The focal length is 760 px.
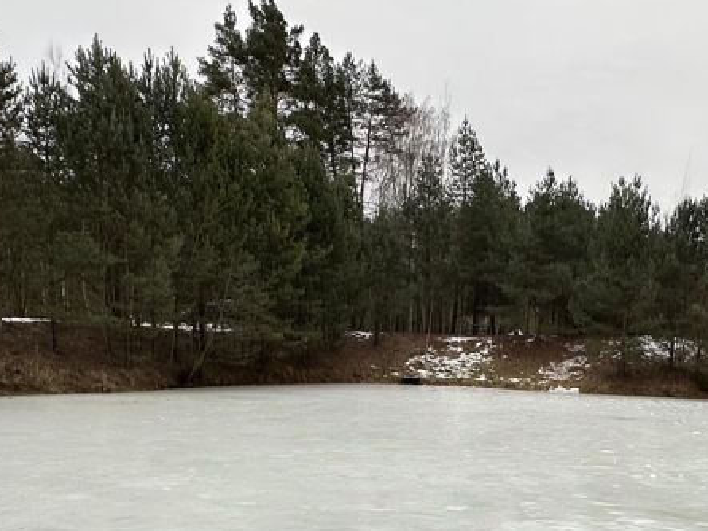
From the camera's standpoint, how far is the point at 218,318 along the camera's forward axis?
1908 cm

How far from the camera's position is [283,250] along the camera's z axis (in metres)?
19.1

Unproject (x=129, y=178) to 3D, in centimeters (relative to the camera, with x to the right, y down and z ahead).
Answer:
(-483, -188, 1796)

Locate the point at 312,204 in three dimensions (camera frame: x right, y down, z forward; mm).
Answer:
(-886, -1566, 20612)

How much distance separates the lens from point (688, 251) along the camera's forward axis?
73.6ft

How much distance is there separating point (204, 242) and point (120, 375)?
12.3 ft

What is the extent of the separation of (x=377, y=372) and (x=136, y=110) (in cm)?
1034

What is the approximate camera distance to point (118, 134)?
17.7 metres

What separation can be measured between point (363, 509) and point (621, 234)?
18.5m

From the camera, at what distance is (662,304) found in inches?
855

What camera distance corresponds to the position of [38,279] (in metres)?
18.4

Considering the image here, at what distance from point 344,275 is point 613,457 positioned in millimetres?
12424

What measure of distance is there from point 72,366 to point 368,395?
22.3 ft

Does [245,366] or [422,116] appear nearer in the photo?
[245,366]

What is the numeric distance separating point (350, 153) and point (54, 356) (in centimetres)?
1179

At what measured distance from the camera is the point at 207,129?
59.7ft

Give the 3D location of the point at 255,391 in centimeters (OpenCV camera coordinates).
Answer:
(-220, 313, 1867)

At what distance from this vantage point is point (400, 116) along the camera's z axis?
26.7 metres

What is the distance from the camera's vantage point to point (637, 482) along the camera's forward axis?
7.85m
